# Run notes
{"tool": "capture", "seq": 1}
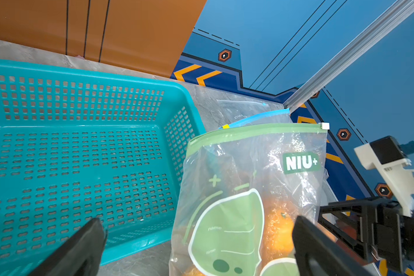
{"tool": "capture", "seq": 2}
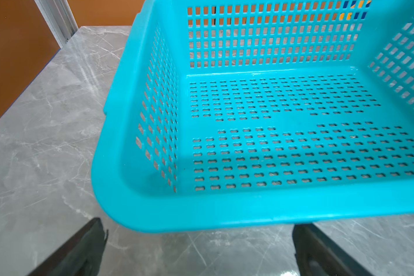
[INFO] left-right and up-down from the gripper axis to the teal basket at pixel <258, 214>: 23 millimeters to the right, 22 millimeters up
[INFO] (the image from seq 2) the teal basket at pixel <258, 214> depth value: 76 millimeters
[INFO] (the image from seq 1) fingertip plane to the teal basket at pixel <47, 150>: 202 millimeters
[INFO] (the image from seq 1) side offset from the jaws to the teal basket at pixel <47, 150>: 252 millimeters to the left
